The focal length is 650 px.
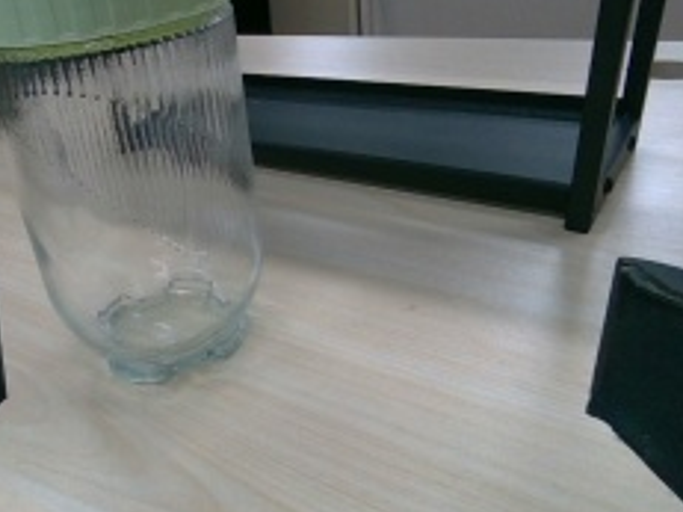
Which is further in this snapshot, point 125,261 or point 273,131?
point 273,131

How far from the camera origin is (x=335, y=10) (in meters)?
1.897

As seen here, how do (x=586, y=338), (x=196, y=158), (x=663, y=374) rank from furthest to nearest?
(x=586, y=338)
(x=196, y=158)
(x=663, y=374)

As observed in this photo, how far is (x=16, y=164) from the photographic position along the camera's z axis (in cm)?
17.6

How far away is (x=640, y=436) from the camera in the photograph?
86mm

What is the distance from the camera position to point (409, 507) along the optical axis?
17.8 cm

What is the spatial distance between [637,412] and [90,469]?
0.160 m

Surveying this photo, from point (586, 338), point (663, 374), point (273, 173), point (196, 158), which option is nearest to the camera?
point (663, 374)

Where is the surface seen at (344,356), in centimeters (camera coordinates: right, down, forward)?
(0.0, 3.5, 23.2)

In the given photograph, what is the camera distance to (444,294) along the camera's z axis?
0.860 ft

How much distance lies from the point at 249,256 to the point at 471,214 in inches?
5.40

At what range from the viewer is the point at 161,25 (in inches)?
6.26

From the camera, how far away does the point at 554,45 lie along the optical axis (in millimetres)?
573

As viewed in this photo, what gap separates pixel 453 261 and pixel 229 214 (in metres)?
0.117

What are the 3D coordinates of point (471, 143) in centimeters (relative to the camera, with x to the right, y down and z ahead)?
(6.9, -6.2, 36.5)

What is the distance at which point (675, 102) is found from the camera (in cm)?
43.1

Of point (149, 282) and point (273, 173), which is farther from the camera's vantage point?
point (273, 173)

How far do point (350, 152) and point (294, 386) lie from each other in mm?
181

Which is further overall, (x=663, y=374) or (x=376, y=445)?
(x=376, y=445)

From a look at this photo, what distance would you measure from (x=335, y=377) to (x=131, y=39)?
12.8 centimetres

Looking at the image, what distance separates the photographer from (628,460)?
0.192m

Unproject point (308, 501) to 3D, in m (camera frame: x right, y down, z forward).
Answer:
(-0.010, 0.067, 0.180)

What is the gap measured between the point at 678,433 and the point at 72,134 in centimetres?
14.8
